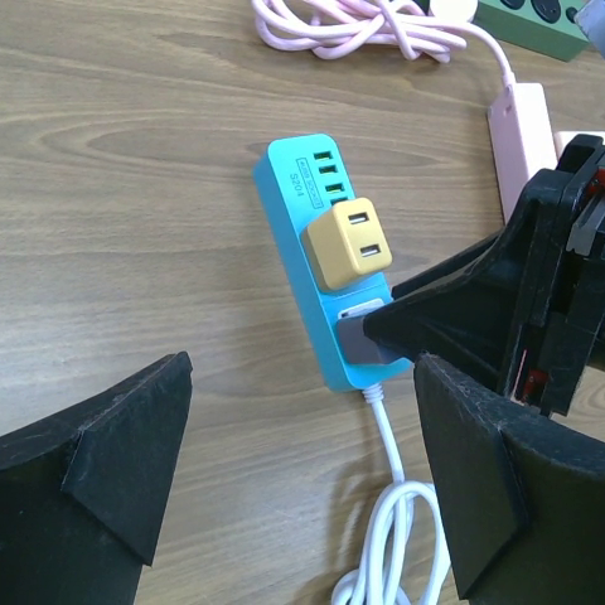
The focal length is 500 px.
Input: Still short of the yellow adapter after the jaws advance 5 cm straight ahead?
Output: Yep.
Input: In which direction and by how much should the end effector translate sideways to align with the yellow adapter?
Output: 1.8 cm to the right.
